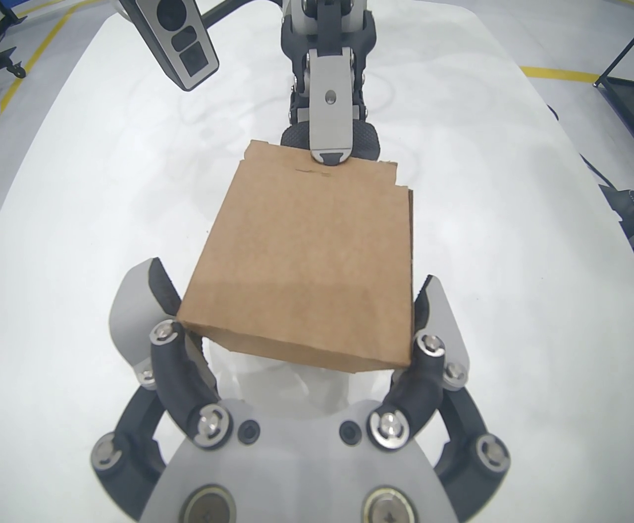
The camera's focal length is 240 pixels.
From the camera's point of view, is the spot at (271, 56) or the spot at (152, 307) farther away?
The spot at (271, 56) is the farther one.
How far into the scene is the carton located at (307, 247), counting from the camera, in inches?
That's 4.0in.
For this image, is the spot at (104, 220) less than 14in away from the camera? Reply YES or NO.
YES
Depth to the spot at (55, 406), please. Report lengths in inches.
Its depth is about 5.6in.
